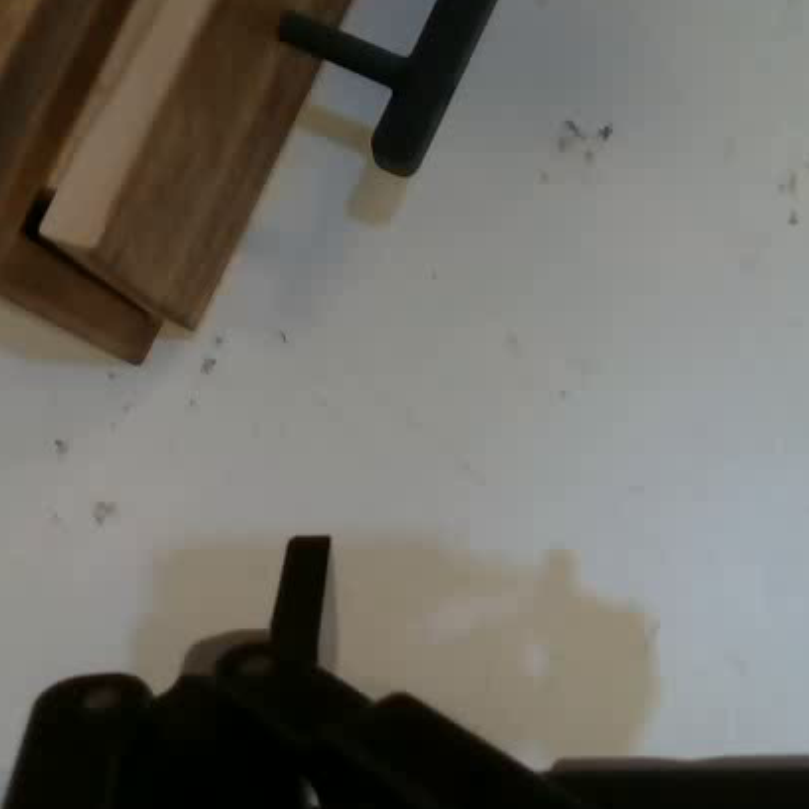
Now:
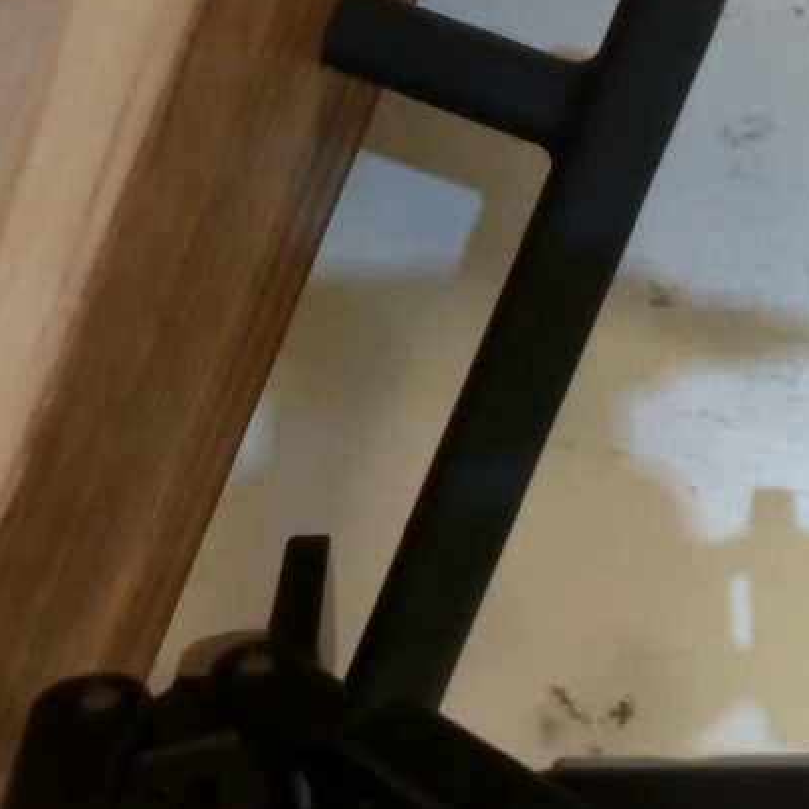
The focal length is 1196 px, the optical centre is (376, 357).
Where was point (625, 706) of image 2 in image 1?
[607, 128]
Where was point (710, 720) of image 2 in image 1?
[656, 133]
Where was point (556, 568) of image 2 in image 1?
[569, 53]
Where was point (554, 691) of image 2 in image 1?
[565, 121]
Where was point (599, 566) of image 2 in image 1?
[595, 51]
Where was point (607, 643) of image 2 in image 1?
[598, 93]
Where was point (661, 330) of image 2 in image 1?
out of view
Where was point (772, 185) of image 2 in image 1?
out of view
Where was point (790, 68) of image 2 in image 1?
out of view
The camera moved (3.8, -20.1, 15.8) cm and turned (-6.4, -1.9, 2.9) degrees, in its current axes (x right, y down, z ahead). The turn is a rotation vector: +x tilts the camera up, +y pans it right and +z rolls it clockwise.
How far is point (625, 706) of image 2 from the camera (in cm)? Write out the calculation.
In image 1: (607, 128)
Lens distortion: small
Without the rotation = (607, 128) rotated by (6.4, 1.9, -2.9) degrees = (640, -29)
Shift in y = -29 - 706 = -735 px
Pixels from centre = -29 - 357 = -386 px
Depth = (focal length * move down - pixels from centre * move ahead) / shift = (1196 * (-20.1) - (-386) * 15.8) / (-735) = (-24039.6 - (-6098.8)) / (-735) = -17940.8 / (-735) = 24.4 cm
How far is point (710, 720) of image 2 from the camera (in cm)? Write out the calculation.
In image 1: (656, 133)
Lens distortion: small
Without the rotation = (656, 133) rotated by (6.4, 1.9, -2.9) degrees = (691, -27)
Shift in y = -27 - 720 = -747 px
Pixels from centre = -27 - 357 = -384 px
Depth = (focal length * move down - pixels from centre * move ahead) / shift = (1196 * (-20.1) - (-384) * 15.8) / (-747) = (-24039.6 - (-6067.2)) / (-747) = -17972.4 / (-747) = 24.1 cm
